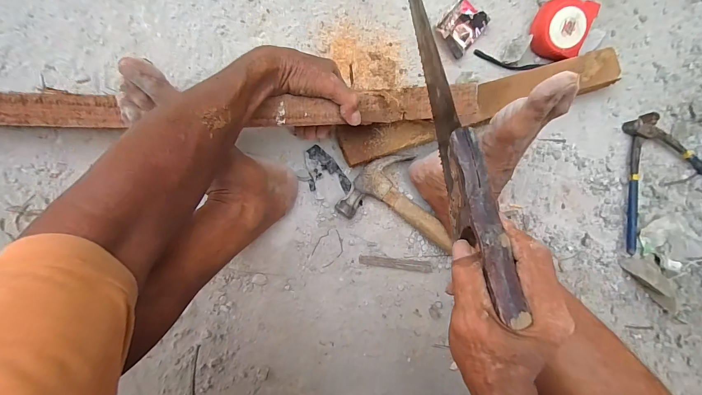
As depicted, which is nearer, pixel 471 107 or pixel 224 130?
pixel 224 130

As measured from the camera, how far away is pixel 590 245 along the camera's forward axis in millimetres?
496

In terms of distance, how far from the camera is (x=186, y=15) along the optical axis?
1.501 feet

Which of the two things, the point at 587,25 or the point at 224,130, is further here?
the point at 587,25

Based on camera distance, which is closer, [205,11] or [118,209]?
[118,209]

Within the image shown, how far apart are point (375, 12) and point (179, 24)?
28.8 cm

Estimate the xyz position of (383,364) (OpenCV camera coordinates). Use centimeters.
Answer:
(4.7, 24.4, 46.0)

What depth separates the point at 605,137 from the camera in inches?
20.09

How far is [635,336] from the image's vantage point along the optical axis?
50.2 centimetres

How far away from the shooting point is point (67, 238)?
179mm

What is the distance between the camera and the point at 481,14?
1.552ft

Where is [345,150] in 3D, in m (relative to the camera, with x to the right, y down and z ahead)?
(-0.007, -0.063, 0.426)

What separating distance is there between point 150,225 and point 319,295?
0.279 m

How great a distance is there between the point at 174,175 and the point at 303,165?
0.236m

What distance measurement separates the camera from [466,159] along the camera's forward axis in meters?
0.225

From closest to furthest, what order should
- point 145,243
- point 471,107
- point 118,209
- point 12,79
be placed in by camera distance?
1. point 118,209
2. point 145,243
3. point 471,107
4. point 12,79

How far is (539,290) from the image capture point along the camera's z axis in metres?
0.194

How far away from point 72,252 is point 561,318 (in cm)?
28.6

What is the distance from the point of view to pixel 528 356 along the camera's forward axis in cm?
19.4

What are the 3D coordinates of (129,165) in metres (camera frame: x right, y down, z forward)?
(-0.151, -0.022, 0.215)

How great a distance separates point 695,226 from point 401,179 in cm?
50.0

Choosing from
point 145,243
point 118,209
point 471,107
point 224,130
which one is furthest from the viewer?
point 471,107

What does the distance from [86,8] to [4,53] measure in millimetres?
130
